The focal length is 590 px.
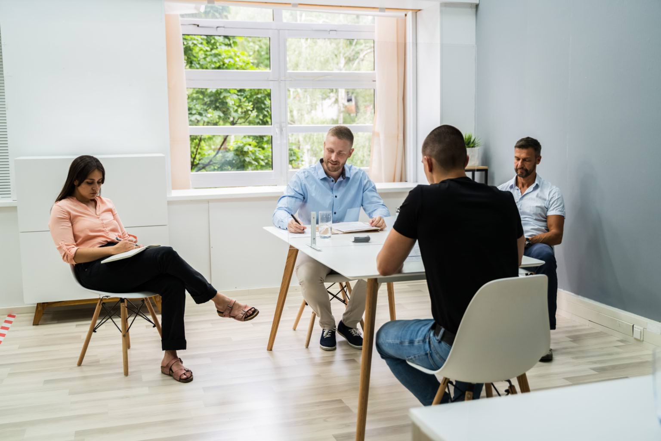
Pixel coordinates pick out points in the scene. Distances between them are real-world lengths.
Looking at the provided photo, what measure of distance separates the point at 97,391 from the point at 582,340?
109 inches

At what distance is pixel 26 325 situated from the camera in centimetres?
409

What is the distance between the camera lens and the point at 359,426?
2332mm

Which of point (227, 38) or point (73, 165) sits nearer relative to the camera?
point (73, 165)

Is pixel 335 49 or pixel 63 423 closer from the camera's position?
pixel 63 423

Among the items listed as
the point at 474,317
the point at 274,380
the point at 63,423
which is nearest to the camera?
the point at 474,317

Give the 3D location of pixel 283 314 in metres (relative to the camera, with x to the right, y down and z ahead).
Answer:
(-0.34, 0.68, 4.29)

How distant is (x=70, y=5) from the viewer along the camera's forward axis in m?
4.21

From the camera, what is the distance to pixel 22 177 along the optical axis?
12.9 feet

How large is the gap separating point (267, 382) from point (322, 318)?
58 cm

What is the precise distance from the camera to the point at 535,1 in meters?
4.32

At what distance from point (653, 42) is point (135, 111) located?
344 cm

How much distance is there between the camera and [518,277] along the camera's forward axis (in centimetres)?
175

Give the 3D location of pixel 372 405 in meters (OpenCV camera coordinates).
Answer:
(0.20, 0.85, 2.74)

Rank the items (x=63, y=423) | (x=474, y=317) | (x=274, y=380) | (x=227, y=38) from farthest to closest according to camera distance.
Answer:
(x=227, y=38), (x=274, y=380), (x=63, y=423), (x=474, y=317)

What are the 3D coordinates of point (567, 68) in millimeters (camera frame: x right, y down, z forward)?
(1604, -1030, 4016)

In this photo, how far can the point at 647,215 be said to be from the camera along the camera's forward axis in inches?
136

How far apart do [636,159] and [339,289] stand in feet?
7.72

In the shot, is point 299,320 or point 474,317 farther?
point 299,320

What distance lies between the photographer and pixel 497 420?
976mm

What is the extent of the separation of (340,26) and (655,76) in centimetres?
274

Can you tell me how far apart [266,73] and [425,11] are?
4.86ft

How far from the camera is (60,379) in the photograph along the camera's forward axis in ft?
10.2
